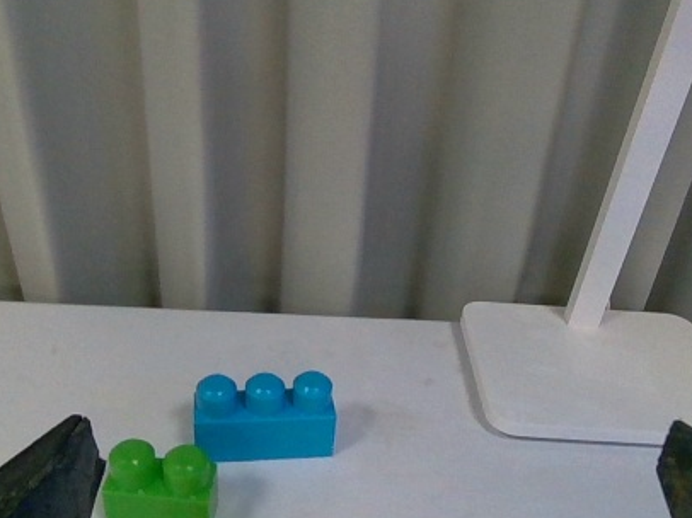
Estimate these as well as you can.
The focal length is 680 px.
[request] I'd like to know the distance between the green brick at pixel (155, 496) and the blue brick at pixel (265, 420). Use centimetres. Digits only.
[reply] 9
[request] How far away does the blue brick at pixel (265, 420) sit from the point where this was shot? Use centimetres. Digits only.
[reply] 46
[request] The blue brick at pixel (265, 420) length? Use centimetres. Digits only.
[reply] 9
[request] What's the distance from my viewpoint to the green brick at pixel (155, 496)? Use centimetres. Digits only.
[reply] 40
